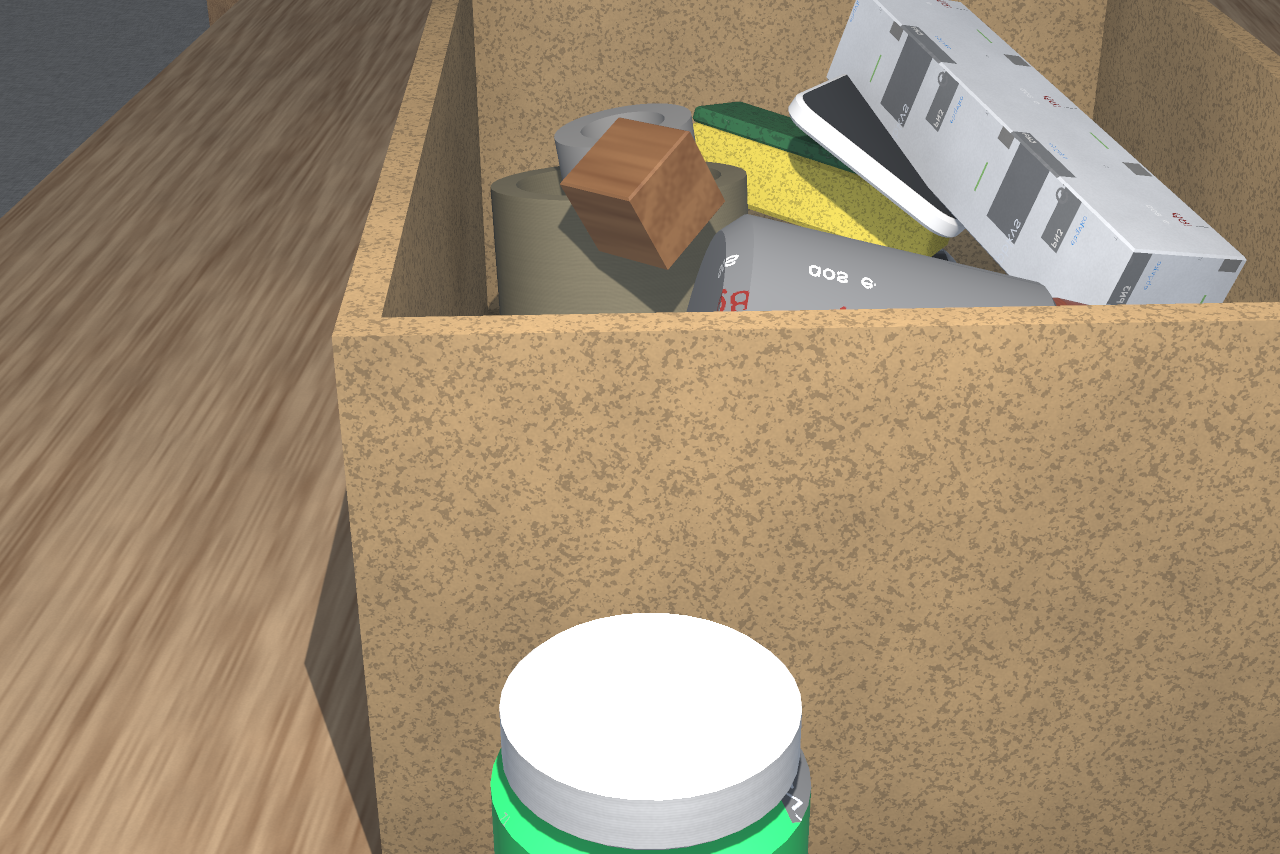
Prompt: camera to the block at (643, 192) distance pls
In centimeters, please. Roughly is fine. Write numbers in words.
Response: Fifty-four centimetres.

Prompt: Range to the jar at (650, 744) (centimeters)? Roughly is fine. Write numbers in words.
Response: Thirty-one centimetres.

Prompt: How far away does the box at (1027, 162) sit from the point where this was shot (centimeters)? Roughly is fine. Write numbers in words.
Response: Fifty-seven centimetres.

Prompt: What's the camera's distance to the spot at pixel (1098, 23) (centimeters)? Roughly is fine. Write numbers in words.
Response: Seventy-six centimetres.

